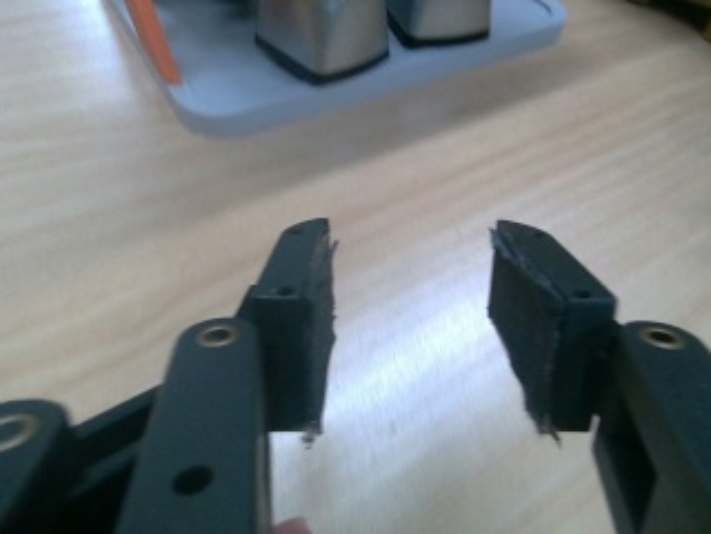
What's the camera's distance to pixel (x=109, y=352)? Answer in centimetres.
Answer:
15.7
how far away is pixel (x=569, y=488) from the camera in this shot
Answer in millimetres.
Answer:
138
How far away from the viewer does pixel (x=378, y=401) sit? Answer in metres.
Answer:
0.152
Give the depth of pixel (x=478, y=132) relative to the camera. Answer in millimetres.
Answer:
232
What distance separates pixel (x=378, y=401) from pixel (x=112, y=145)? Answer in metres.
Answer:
0.158
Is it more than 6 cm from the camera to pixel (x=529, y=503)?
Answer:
yes
